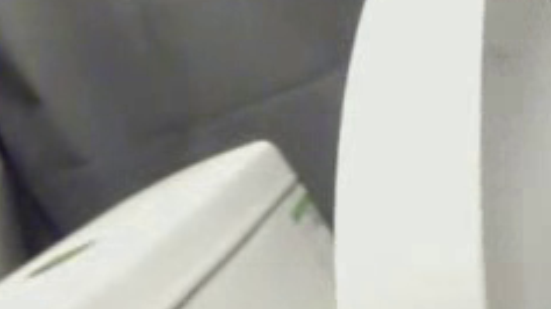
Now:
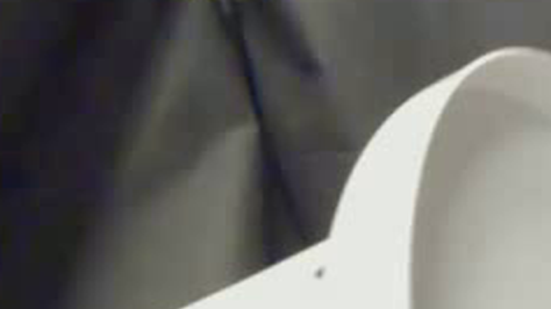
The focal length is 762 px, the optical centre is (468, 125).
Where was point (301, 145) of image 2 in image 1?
[42, 169]
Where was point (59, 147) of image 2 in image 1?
out of view
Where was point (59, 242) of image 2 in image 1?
out of view
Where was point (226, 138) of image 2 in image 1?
out of view
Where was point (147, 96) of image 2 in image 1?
out of view
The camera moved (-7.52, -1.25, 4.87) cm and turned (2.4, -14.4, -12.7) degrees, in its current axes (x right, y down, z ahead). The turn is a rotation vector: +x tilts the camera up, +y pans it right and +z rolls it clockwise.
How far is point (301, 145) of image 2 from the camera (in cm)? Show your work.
In image 1: (42, 169)
Lens distortion: too large to triangulate
Depth ≈ 63.8 cm
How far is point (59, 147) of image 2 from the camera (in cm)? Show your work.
In image 1: out of view, so can't triangulate
Depth ≈ 44.5 cm
